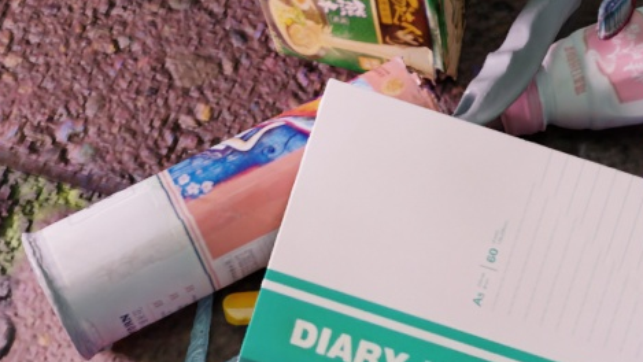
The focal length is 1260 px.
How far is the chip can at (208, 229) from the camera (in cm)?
64.4
